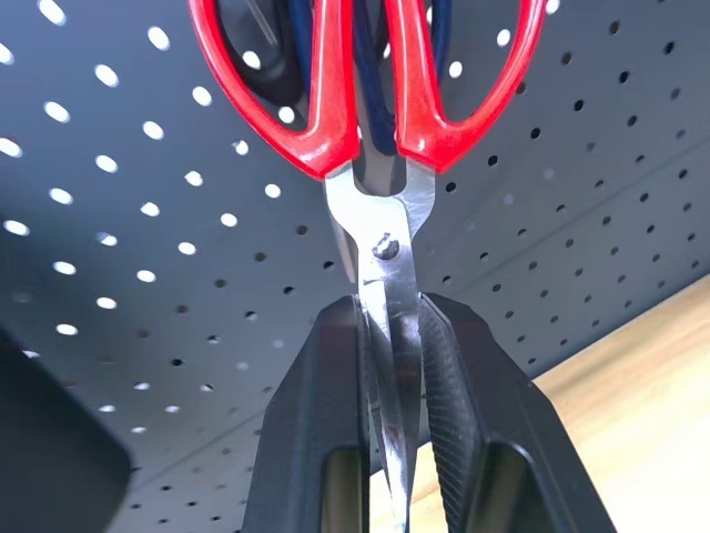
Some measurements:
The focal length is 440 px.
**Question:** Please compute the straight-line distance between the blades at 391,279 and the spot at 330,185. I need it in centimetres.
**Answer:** 2.4

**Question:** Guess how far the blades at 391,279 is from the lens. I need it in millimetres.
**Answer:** 95

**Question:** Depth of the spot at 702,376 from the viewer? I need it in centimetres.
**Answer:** 25.9

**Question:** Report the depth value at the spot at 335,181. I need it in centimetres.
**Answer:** 9.5

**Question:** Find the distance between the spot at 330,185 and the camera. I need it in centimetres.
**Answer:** 9.5

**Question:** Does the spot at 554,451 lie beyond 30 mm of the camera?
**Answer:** Yes

